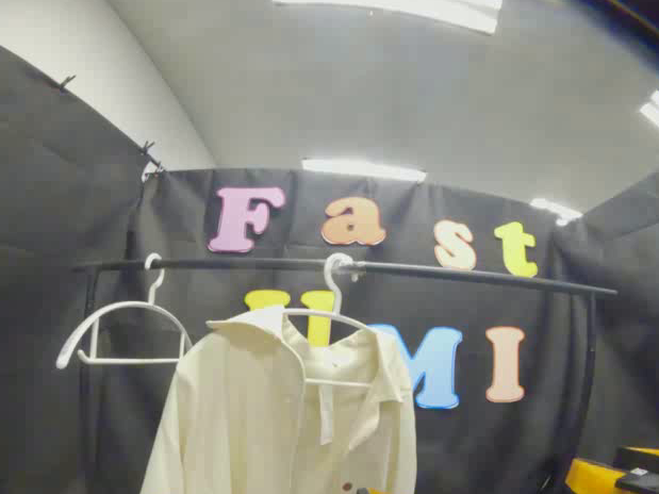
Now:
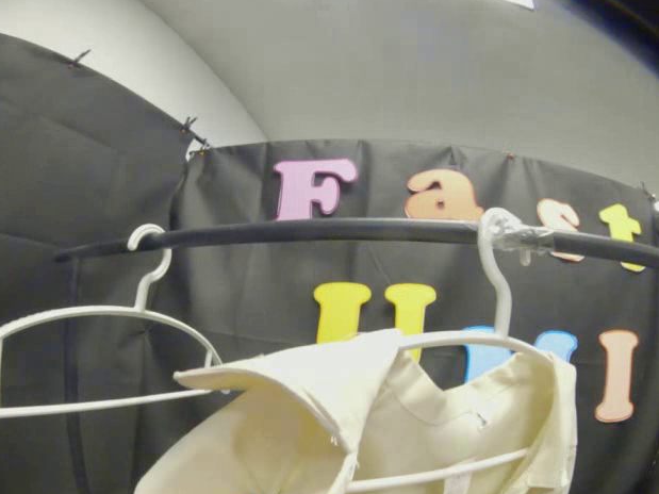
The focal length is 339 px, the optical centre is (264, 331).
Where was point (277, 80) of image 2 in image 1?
[226, 101]
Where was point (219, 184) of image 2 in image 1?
[170, 205]
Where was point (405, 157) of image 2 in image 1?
[326, 186]
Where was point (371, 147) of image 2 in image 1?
[298, 177]
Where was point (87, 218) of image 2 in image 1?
[63, 231]
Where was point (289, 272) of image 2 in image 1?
[226, 280]
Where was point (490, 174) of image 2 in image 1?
[397, 200]
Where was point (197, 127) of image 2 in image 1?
[154, 150]
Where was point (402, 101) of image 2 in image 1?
[338, 125]
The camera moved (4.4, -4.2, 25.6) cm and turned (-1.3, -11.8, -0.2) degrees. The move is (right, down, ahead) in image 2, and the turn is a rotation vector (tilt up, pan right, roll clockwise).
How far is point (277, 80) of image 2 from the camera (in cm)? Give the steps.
Match in image 1: (226, 101)
Lens distortion: too large to triangulate
Depth by eye ≈ 193.6 cm
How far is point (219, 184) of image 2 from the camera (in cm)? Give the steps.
Match in image 1: (170, 205)
Lens distortion: too large to triangulate
Depth by eye ≈ 118.9 cm
